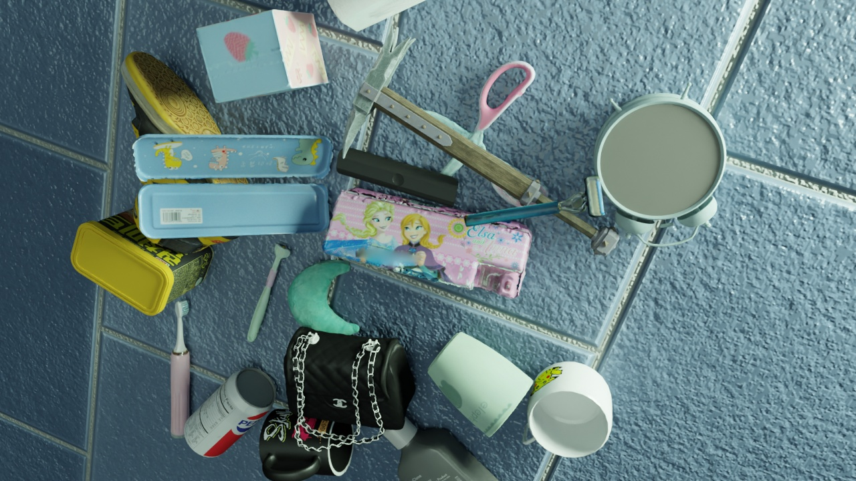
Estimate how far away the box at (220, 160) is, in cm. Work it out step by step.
Opposite edges: (134, 170), (330, 170)
Actual size parallel to the image plane ≈ 21.8 cm
Apparent size = 330 − 134 = 196 px
Focal length ≈ 610 px
Distance = focal length × actual size / apparent size = 610 × 21.8 / 196 = 67.8 cm
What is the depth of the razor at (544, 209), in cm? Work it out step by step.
Opposite edges: (463, 218), (604, 208)
Actual size parallel to the image plane ≈ 14.3 cm
Apparent size = √((604 − 463)² + (218 − 208)²) = 141 px
Distance = focal length × actual size / apparent size = 610 × 14.3 / 141 = 61.9 cm
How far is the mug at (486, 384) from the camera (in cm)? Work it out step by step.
Opposite edges: (441, 351), (513, 410)
Actual size parallel to the image plane ≈ 11.2 cm
Apparent size = √((513 − 441)² + (410 − 351)²) = 93 px
Distance = focal length × actual size / apparent size = 610 × 11.2 / 93 = 73.5 cm
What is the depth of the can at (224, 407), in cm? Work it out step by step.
Opposite edges: (191, 449), (269, 375)
Actual size parallel to the image plane ≈ 14.7 cm
Apparent size = √((269 − 191)² + (449 − 375)²) = 108 px
Distance = focal length × actual size / apparent size = 610 × 14.7 / 108 = 83.0 cm
